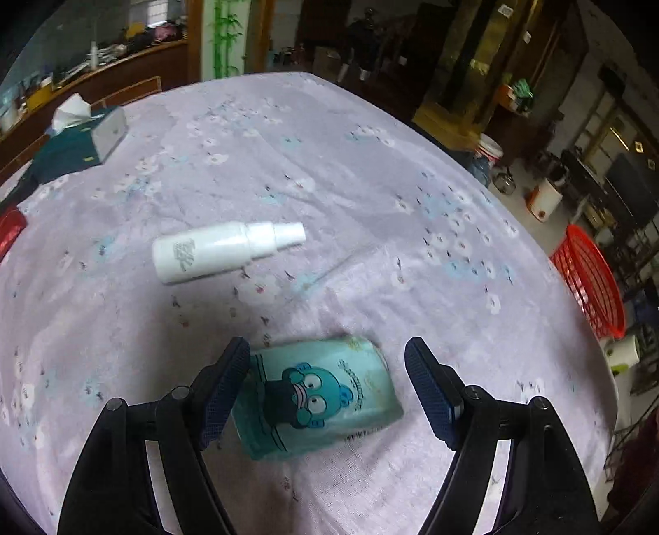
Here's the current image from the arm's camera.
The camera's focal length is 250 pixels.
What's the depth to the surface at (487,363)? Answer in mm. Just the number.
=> 150
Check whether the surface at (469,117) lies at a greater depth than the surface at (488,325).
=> yes
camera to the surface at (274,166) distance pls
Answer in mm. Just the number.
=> 225
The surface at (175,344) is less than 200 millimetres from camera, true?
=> yes
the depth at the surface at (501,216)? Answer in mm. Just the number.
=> 244
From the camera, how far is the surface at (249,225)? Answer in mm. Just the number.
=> 149
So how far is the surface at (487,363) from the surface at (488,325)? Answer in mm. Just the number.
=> 32
